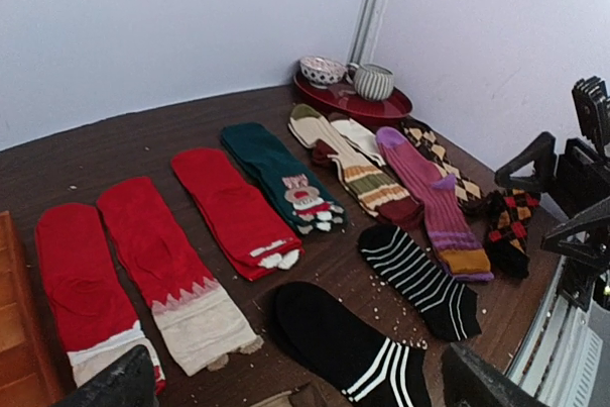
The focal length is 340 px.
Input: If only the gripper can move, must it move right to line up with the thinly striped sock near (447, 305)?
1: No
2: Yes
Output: 2: Yes
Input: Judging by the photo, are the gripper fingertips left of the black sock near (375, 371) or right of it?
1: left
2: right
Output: 1: left
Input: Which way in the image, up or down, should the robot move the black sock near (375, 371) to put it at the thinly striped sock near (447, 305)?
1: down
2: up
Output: 2: up
